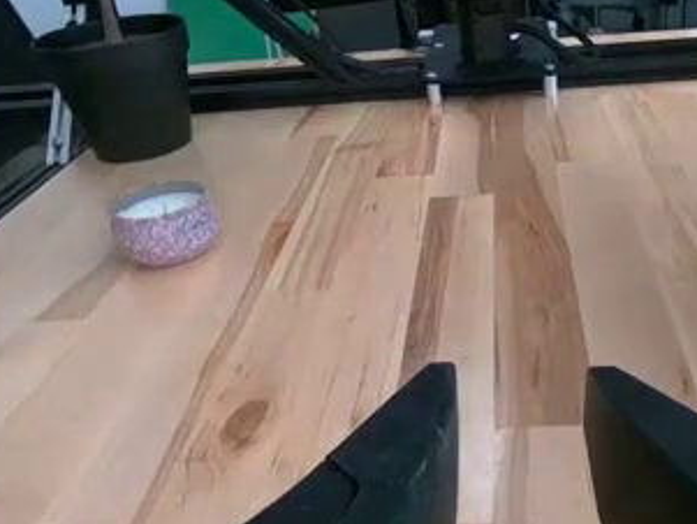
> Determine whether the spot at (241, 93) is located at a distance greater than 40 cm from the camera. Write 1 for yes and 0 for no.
1
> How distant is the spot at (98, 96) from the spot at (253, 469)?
About 42.5 cm apart.
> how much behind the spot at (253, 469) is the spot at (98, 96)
Depth difference is 32.7 cm.
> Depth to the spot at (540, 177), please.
Depth: 52.0 cm.
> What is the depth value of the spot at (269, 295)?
Its depth is about 43.6 cm.
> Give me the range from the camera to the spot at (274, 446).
32.4 cm, roughly.
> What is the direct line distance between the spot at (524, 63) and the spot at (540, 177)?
The distance is about 20.2 cm.
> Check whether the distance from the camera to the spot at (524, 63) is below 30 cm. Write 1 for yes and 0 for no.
0
